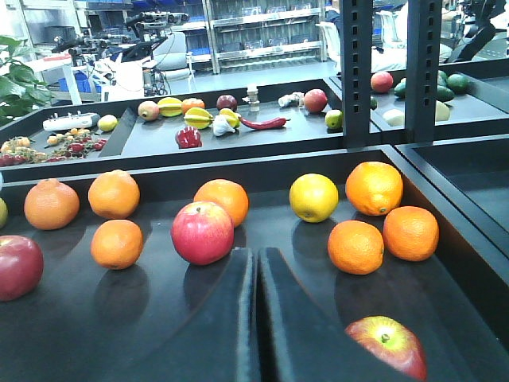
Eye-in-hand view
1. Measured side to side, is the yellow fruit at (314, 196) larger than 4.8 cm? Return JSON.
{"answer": true}
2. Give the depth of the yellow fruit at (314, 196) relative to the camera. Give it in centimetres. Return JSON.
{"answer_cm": 65.9}
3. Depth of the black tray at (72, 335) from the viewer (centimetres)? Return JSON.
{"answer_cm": 50.7}
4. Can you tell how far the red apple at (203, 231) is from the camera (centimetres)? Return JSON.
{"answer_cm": 57.7}
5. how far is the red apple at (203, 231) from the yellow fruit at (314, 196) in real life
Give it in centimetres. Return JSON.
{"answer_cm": 19.8}
